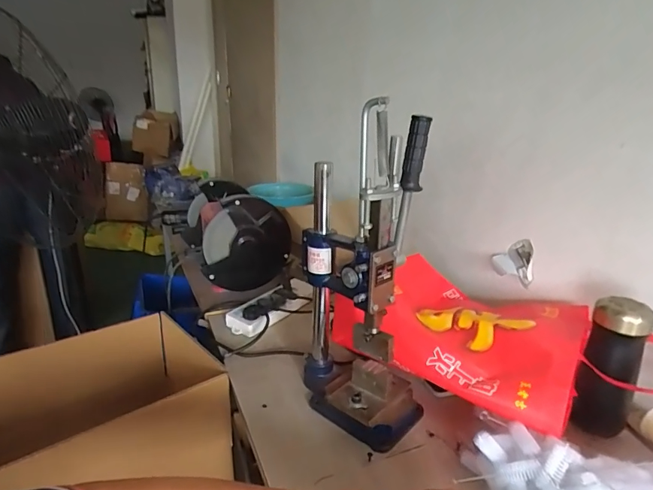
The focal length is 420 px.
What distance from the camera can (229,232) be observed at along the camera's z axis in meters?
1.01

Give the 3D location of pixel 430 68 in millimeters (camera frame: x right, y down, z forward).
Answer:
(267, -453, 1075)

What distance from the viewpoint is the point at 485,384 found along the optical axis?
1.915ft

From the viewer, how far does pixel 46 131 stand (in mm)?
1251

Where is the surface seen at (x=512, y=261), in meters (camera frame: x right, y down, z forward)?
(0.406, 0.037, 0.914)

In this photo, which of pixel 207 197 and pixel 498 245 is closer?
pixel 498 245

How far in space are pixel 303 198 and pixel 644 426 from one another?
4.468 feet

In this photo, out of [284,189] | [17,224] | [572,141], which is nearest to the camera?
[572,141]

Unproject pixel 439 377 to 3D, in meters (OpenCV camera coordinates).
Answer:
(0.164, 0.192, 0.604)

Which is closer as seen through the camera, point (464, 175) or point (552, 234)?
point (552, 234)

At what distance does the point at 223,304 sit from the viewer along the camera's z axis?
1.02 metres

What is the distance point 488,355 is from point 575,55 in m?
0.53

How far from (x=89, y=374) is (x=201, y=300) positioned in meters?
0.29

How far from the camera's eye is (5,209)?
4.682 ft

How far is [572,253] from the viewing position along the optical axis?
0.79 m

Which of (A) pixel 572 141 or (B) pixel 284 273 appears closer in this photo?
(A) pixel 572 141

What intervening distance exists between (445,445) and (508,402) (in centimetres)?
12.0

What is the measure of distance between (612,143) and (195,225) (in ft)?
3.40

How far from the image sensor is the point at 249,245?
3.367 feet

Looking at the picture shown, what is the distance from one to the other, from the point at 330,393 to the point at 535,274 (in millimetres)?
511

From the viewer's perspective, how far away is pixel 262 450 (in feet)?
1.96

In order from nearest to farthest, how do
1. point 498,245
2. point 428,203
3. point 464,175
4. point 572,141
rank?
point 572,141, point 498,245, point 464,175, point 428,203

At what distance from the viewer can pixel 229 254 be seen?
3.388 feet
